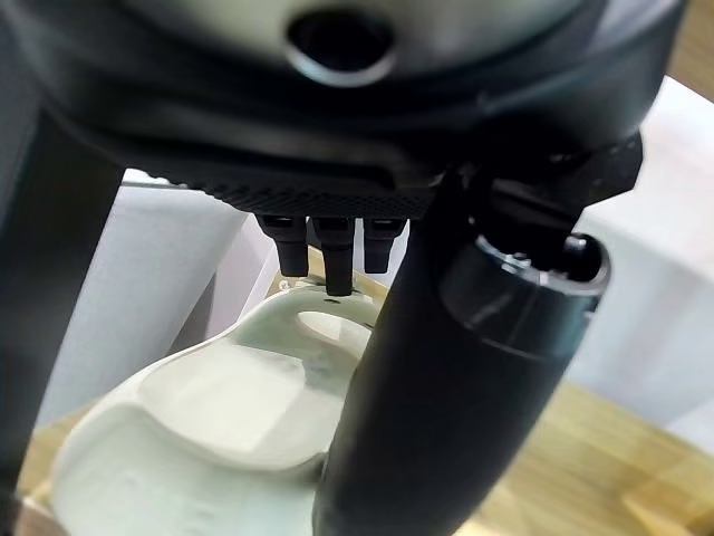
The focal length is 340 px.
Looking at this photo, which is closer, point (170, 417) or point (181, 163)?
point (181, 163)

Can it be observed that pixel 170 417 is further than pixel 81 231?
Yes

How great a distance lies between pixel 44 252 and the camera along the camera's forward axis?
0.087m

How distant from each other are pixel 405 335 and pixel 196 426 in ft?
0.374

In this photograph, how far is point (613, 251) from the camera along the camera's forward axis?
34.0 cm

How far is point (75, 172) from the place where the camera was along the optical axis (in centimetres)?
8.4

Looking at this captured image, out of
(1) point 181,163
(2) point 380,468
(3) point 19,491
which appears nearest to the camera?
(1) point 181,163

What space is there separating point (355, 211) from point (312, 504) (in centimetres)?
10.4

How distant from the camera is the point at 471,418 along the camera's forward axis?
7.1cm

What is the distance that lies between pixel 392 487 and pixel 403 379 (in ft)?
0.105

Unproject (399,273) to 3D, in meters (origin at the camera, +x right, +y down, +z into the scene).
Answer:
(0.006, -0.002, 0.075)

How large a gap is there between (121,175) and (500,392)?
0.113 metres

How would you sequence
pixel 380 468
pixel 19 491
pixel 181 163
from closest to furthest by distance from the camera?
pixel 181 163, pixel 380 468, pixel 19 491

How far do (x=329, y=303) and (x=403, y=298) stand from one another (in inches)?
4.22

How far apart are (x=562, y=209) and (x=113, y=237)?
47.1 cm

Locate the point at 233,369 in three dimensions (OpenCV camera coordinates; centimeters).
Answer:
(-6.7, 4.2, 16.1)

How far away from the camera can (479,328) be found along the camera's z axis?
0.205 ft

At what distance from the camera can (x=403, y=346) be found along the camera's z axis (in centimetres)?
7.3

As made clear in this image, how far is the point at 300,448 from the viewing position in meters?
0.138

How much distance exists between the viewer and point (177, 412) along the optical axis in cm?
14.1

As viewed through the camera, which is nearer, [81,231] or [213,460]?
[81,231]

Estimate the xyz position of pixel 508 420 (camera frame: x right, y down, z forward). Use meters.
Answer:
(0.028, 0.029, 0.071)

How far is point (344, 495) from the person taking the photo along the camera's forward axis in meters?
0.095
